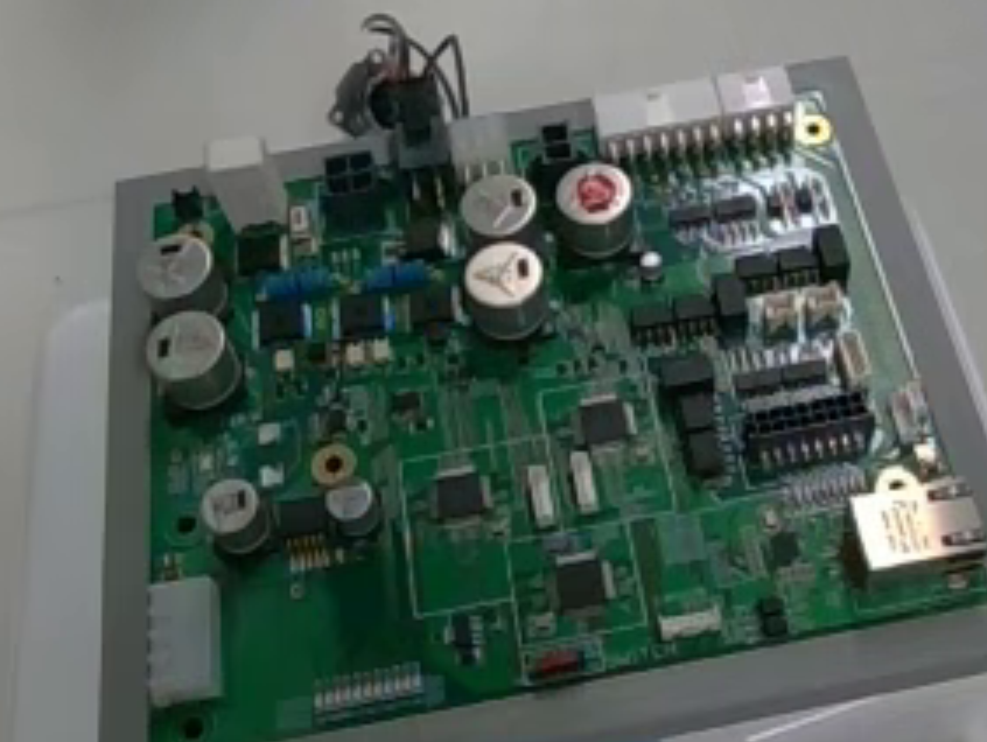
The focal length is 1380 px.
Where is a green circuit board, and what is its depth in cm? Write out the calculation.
Location: (568, 502)
Edges: (153, 477), (904, 339)
Size in pixels = √((904 - 153)² + (477 - 339)²) = 764 px
Actual size ≈ 16.8 cm
Depth = focal length · actual size / size in pixels = 1380 · 16.8 / 764 = 30.3 cm
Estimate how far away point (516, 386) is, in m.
0.309
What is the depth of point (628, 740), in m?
0.276
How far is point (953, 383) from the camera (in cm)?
30.2
